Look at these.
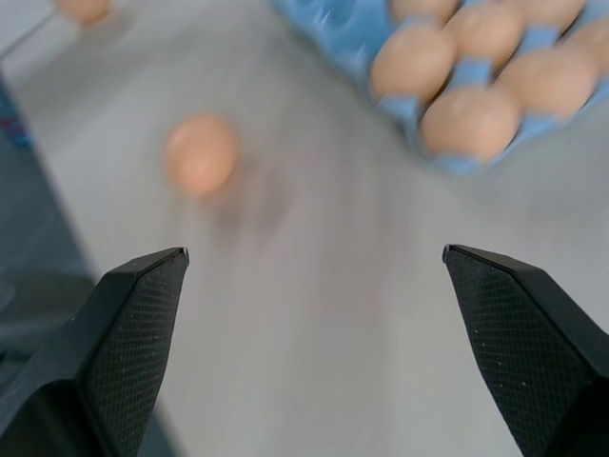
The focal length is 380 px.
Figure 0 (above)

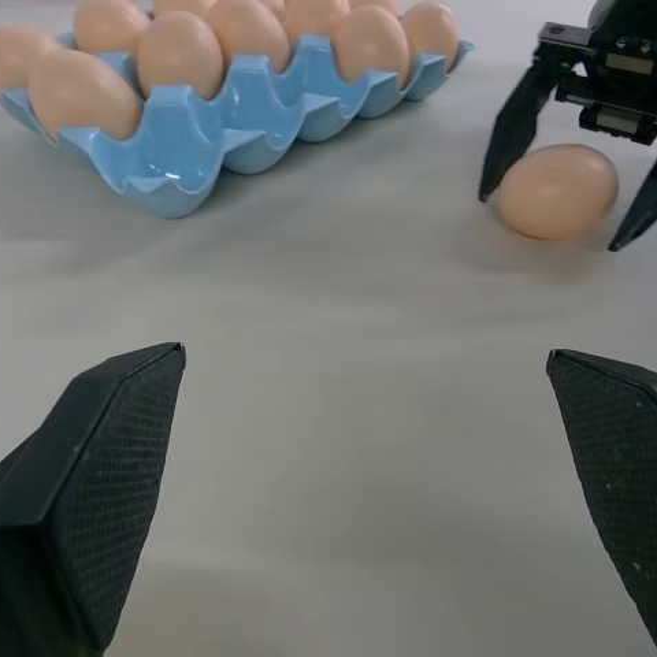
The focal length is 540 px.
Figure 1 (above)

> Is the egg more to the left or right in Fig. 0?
right
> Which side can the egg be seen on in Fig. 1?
right
